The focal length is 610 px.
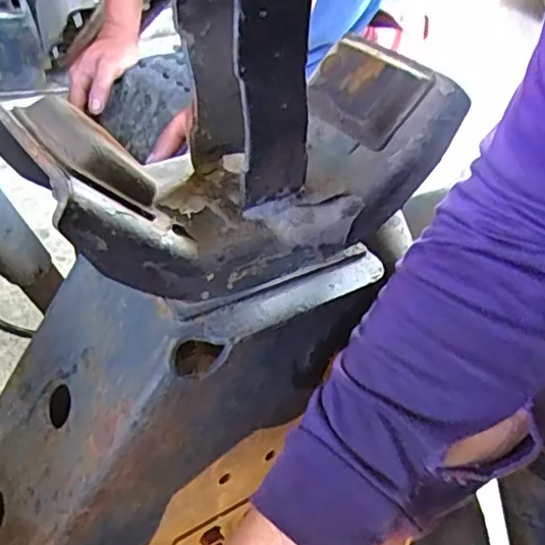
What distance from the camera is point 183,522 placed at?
1.192ft

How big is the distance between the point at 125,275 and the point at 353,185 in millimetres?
133

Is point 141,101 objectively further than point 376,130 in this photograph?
Yes

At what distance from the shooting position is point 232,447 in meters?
0.35

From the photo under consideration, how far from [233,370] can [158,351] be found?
0.135 ft

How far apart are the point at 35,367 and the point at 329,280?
174 millimetres

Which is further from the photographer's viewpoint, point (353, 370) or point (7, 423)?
point (7, 423)

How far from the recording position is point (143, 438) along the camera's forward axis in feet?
0.97

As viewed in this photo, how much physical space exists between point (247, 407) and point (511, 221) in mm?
166

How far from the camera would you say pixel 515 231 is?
29.6 centimetres

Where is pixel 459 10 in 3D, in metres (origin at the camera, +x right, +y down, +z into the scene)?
(0.262, -0.366, 0.884)

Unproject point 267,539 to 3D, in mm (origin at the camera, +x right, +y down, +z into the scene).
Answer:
(-2, 125, 281)

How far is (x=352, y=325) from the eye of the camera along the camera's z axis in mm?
347

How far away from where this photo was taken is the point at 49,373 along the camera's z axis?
1.103ft

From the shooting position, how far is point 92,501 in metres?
0.30

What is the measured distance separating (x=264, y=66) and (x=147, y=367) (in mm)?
145

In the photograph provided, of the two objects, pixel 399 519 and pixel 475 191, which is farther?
pixel 475 191

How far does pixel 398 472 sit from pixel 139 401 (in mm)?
126

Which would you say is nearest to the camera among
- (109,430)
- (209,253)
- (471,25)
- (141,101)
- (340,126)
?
(209,253)

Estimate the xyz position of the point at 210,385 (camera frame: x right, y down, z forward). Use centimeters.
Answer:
(-3.1, 5.6, 30.2)

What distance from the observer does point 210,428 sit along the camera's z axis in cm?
32.4

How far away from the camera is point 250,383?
321mm

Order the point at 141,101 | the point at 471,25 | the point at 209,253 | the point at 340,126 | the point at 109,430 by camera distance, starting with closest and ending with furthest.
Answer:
the point at 209,253
the point at 109,430
the point at 340,126
the point at 141,101
the point at 471,25
